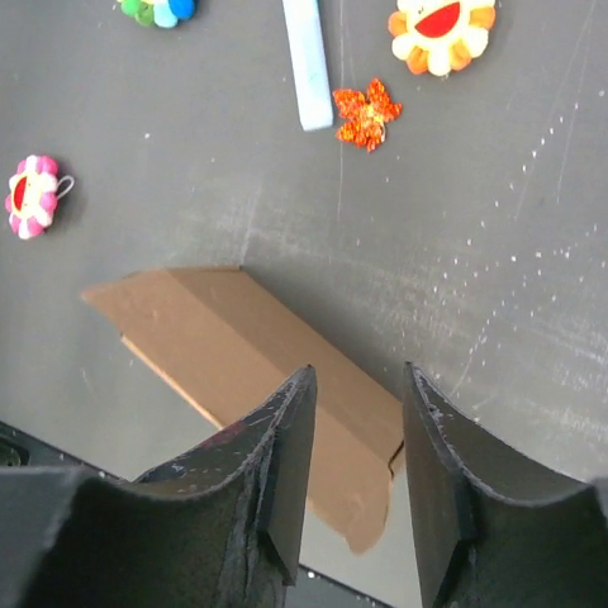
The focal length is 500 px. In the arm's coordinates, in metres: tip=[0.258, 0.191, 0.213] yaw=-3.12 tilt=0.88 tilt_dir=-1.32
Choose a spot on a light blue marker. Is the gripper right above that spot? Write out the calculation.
Light blue marker: at (310, 51)
Going straight down, the gripper lands at: (440, 332)
Gap right in the picture ~ -0.086 m
Gap up in the picture ~ 0.191 m
Picture right, in the arm's axes = (cos(yaw), sin(yaw)) = (cos(-3.12), sin(-3.12)) = (-1.000, -0.022)
Picture up, in the arm's axes = (-sin(yaw), cos(yaw)) = (0.022, -1.000)
Move = gap right * picture right + gap up * picture up = -0.086 * (-1.000, -0.022) + 0.191 * (0.022, -1.000) = (0.090, -0.189) m
Target = tip + move = (0.258, 0.191) + (0.090, -0.189) = (0.348, 0.002) m
Distance to move = sqrt(0.090**2 + (-0.189)**2) = 0.209 m
Lined up (within 0.02 m)? 0.209 >= 0.02, so no
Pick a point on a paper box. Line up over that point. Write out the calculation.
Paper box: at (209, 329)
Going straight down, the gripper lands at: (440, 332)
Gap right in the picture ~ -0.121 m
Gap up in the picture ~ 0.005 m
Picture right, in the arm's axes = (cos(yaw), sin(yaw)) = (cos(-3.12), sin(-3.12)) = (-1.000, -0.022)
Picture up, in the arm's axes = (-sin(yaw), cos(yaw)) = (0.022, -1.000)
Move = gap right * picture right + gap up * picture up = -0.121 * (-1.000, -0.022) + 0.005 * (0.022, -1.000) = (0.121, -0.002) m
Target = tip + move = (0.258, 0.191) + (0.121, -0.002) = (0.379, 0.189) m
Distance to move = sqrt(0.121**2 + (-0.002)**2) = 0.121 m
Lined up to begin with (within 0.02 m)? 0.121 >= 0.02, so no
